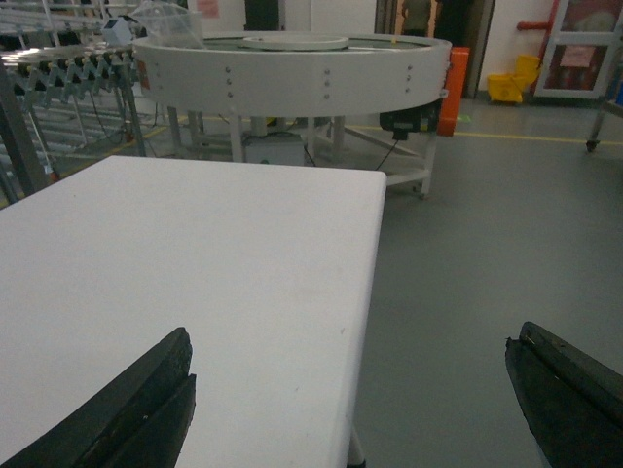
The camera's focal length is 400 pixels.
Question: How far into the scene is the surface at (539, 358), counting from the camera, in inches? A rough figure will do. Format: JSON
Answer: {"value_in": 4}

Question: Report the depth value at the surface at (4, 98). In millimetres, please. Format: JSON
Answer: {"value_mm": 846}

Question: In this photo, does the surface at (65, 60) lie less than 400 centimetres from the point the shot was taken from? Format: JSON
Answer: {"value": true}

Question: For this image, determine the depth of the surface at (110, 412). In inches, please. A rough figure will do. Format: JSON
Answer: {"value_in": 3}

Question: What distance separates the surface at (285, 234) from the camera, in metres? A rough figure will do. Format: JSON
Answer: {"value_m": 0.48}

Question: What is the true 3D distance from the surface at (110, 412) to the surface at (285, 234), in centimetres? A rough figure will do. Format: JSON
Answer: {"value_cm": 41}

